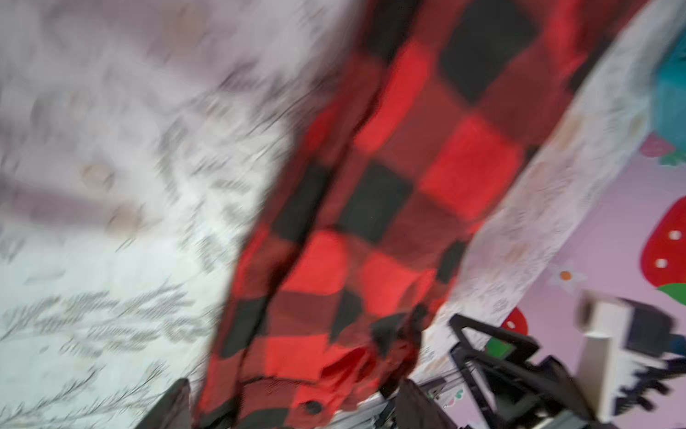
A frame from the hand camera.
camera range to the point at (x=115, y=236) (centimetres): 11
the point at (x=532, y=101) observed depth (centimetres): 16
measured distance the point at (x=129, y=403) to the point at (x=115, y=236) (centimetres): 10
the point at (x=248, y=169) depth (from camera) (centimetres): 13
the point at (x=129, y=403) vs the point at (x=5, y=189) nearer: point at (x=5, y=189)
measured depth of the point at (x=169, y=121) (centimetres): 10
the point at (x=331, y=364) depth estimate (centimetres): 22
